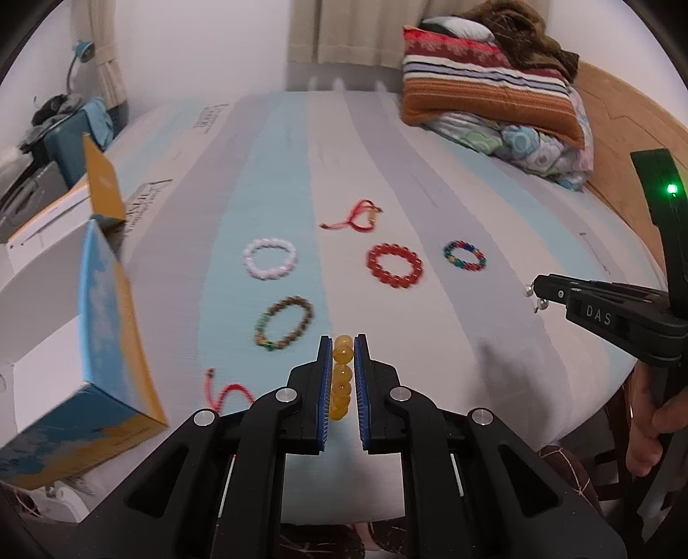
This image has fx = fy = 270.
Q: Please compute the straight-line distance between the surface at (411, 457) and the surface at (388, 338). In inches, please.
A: 8.9in.
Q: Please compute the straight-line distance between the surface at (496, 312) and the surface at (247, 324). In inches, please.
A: 12.1in.
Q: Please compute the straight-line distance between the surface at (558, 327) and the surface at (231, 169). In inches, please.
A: 26.8in.
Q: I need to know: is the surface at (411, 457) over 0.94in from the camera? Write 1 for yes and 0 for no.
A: 1
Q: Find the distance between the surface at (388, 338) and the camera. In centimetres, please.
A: 27.5cm.
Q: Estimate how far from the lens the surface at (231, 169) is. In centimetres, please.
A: 50.5cm.
